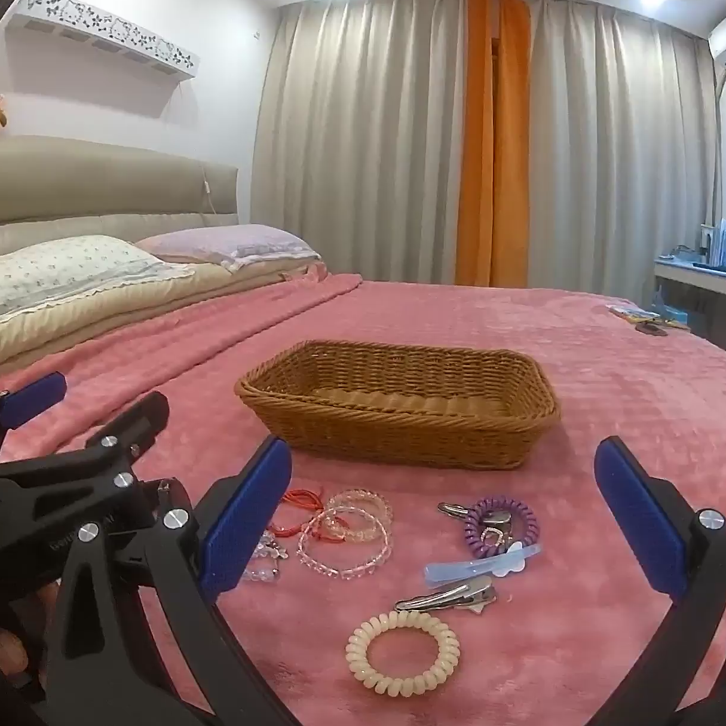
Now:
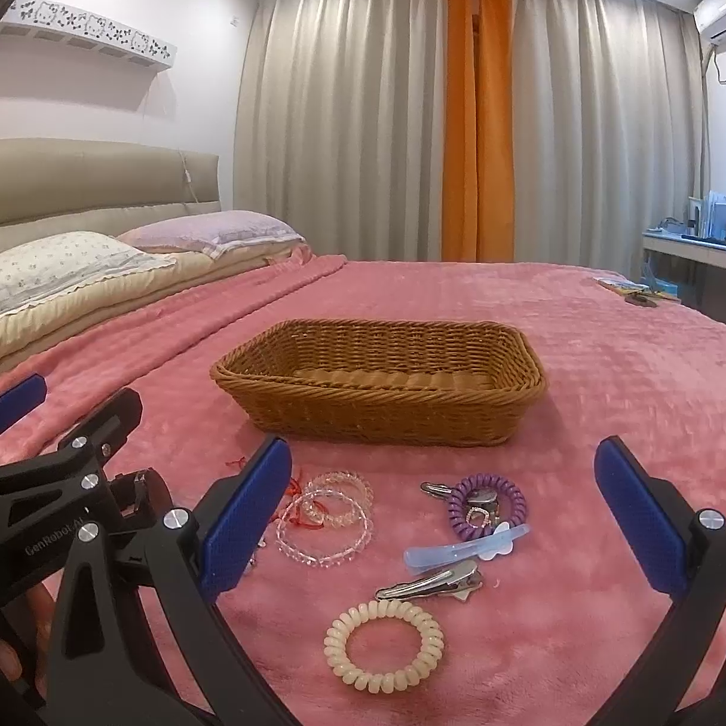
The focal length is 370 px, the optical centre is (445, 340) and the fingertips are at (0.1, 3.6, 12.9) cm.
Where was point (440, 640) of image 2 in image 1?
[456, 648]
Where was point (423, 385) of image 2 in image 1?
[442, 410]
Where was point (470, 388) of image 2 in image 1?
[486, 413]
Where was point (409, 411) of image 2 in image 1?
[429, 435]
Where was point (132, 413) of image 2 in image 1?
[161, 416]
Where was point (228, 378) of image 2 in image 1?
[253, 395]
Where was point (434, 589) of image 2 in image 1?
[451, 602]
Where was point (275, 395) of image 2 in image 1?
[300, 414]
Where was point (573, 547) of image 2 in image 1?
[581, 566]
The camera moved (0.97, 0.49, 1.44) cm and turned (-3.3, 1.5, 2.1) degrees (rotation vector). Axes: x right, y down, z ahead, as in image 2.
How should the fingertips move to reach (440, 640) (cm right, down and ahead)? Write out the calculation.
In image 1: (456, 648)
Lens distortion: too large to triangulate
Estimated depth ≈ 12.8 cm
Right of the camera ≈ -0.3 cm
Down from the camera ≈ 13.8 cm
Offset = (right, down, depth) − fingertips = (-0.3, 13.8, 12.8) − (0.1, 3.6, 12.9) = (-0.4, 10.2, -0.1) cm
Between the fingers? no
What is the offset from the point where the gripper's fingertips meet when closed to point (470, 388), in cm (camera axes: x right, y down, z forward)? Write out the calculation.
In image 1: (486, 413)
Lens distortion: small
Without the rotation = (486, 413) rotated by (3.3, -1.5, -2.1) degrees = (478, 390)
Disparity in x = 478 − 470 = 8 px, too small to triangulate
Estimated depth ≈ 38.4 cm
Right of the camera = (x − centre x) × depth / focal length = (470 − 445) × 38.4 / 370 = 2.6 cm
Down from the camera = (y − centre y) × depth / focal length = (388 − 340) × 38.4 / 370 = 5.0 cm
Offset = (right, down, depth) − fingertips = (2.6, 5.0, 38.4) − (0.1, 3.6, 12.9) = (2.5, 1.4, 25.5) cm
Between the fingers? no
